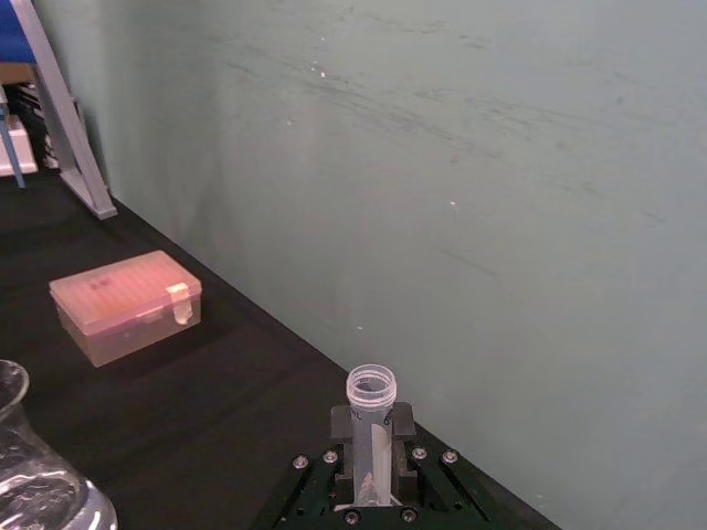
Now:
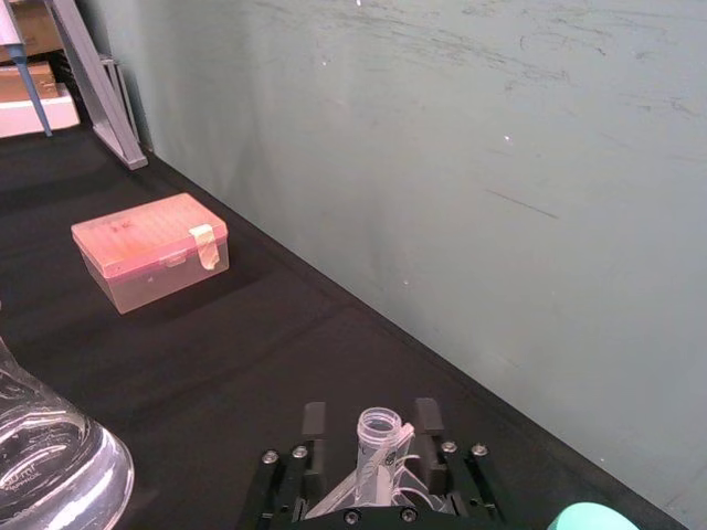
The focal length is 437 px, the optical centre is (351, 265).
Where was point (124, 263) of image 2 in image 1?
[104, 320]
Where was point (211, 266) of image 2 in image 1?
[184, 321]
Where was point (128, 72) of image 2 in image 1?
[89, 111]
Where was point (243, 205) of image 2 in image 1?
[202, 248]
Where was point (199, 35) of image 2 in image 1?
[167, 86]
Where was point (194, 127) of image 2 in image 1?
[156, 169]
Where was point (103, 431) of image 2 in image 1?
[90, 484]
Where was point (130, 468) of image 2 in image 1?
[114, 521]
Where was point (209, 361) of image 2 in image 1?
[183, 413]
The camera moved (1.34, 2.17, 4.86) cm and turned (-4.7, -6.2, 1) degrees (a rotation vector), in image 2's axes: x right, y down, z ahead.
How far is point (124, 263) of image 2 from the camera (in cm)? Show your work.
Same point in image 1: (104, 320)
Lens distortion: small
With the camera's turn undone = (104, 320) rotated by (4.7, 6.2, -1) degrees = (165, 286)
Shift in x = 165 - 124 = 41 px
Pixels from centre = 165 - 351 = -186 px
Depth = (focal length * move right - pixels from centre * move ahead) / shift = (437 * 1.34 - (-186) * 4.86) / 41 = (585.58 - (-903.96)) / 41 = 1489.54 / 41 = 36.3 cm
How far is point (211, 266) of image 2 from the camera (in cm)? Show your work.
Same point in image 1: (184, 321)
Lens distortion: small
With the camera's turn undone = (184, 321) rotated by (4.7, 6.2, -1) degrees = (238, 286)
Shift in x = 238 - 211 = 27 px
Pixels from centre = 238 - 351 = -113 px
Depth = (focal length * move right - pixels from centre * move ahead) / shift = (437 * 1.34 - (-113) * 4.86) / 27 = (585.58 - (-549.18)) / 27 = 1134.76 / 27 = 42.0 cm
